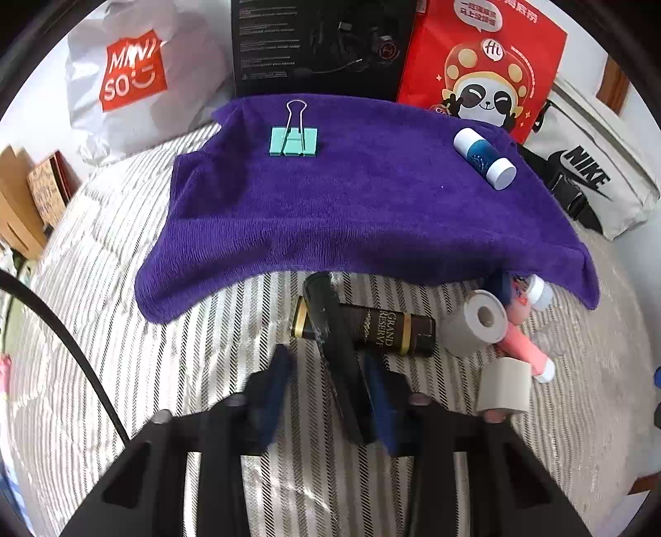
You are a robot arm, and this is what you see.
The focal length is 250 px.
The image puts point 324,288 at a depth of 0.114 m.
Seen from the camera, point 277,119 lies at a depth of 0.222 m.
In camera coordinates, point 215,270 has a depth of 0.130 m.
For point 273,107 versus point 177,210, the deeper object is point 273,107.
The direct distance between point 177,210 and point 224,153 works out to 0.072 m.
